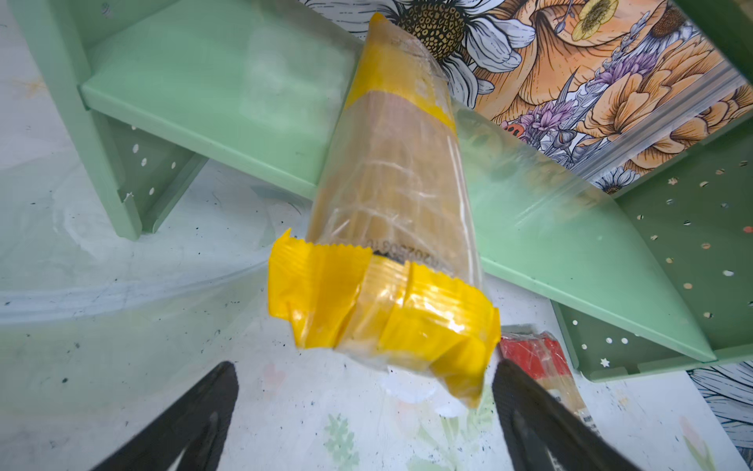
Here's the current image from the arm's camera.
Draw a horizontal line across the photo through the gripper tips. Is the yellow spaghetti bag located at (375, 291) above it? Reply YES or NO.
YES
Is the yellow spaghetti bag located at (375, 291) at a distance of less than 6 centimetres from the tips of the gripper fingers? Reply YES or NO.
YES
